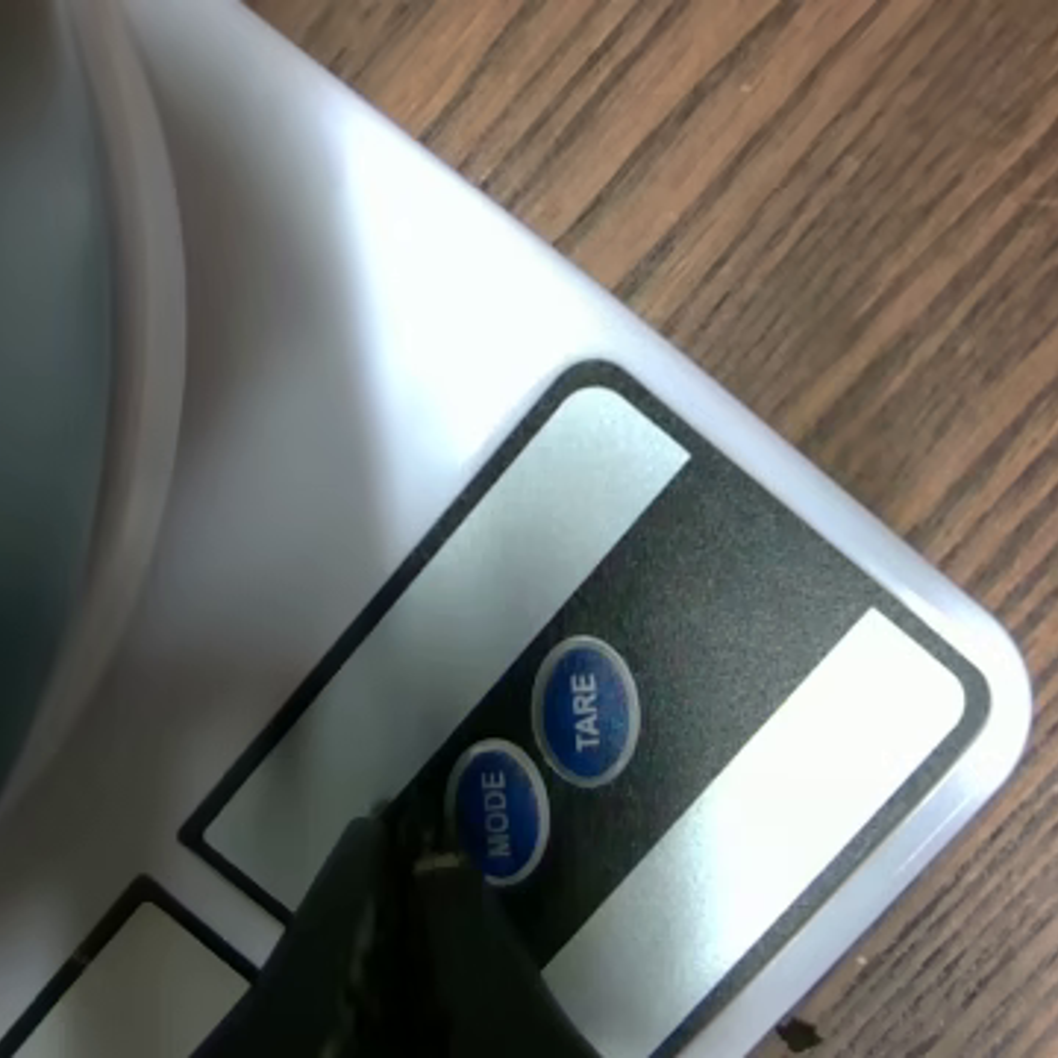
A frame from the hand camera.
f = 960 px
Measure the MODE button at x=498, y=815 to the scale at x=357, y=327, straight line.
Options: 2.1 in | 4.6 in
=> 2.1 in
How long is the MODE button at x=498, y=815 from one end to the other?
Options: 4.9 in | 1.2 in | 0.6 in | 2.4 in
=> 0.6 in
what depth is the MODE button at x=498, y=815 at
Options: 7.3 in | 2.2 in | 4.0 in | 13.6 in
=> 4.0 in
